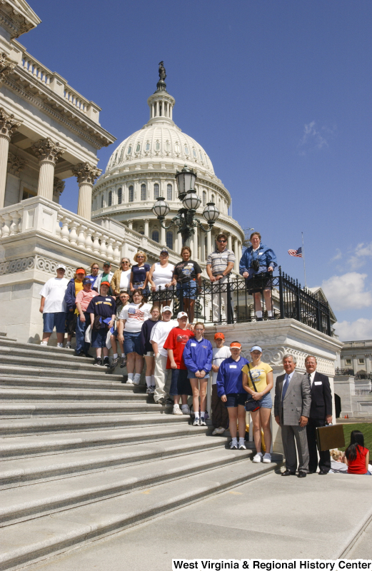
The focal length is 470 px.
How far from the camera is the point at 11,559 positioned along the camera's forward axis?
303cm

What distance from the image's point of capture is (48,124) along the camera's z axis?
79.8 feet

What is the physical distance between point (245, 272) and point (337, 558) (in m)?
6.19

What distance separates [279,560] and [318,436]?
149 inches

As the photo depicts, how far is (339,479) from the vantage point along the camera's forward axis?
257 inches

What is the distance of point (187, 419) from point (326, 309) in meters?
5.13

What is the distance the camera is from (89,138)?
26.8m

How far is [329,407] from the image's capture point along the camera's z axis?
702cm

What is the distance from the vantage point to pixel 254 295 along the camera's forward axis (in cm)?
915

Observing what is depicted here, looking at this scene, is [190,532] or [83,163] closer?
[190,532]

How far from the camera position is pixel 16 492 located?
403 cm

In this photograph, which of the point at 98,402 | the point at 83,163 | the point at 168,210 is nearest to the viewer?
the point at 98,402

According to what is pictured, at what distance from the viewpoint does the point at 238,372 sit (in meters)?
7.62

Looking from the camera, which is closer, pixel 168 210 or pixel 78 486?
pixel 78 486

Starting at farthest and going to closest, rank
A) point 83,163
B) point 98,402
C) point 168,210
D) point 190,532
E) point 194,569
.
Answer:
1. point 83,163
2. point 168,210
3. point 98,402
4. point 190,532
5. point 194,569

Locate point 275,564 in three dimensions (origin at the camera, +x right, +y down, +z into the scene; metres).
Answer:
(0.61, 1.91, 3.23)

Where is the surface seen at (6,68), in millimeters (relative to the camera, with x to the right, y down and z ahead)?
(-7944, -9598, 20781)

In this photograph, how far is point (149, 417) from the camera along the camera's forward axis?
7289 millimetres

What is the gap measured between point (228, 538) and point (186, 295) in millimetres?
6322

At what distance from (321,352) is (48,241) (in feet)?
24.2

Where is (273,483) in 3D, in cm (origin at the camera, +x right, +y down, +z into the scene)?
(112, 252, 598)

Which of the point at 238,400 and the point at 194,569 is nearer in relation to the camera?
the point at 194,569

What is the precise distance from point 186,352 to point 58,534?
484 cm
